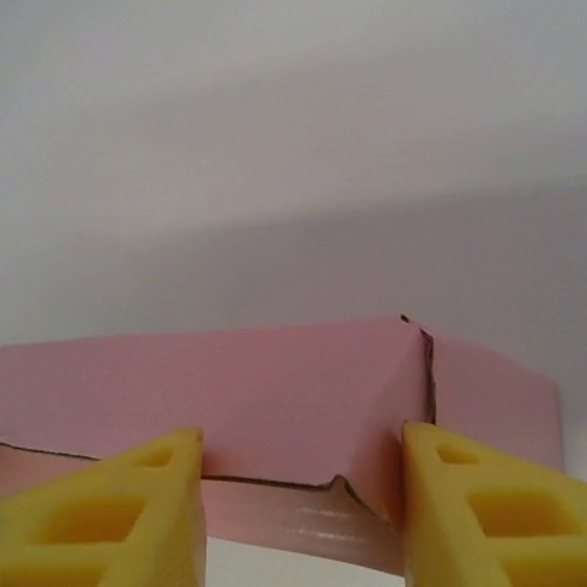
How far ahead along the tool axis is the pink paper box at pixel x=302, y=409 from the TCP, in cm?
0.9 cm.
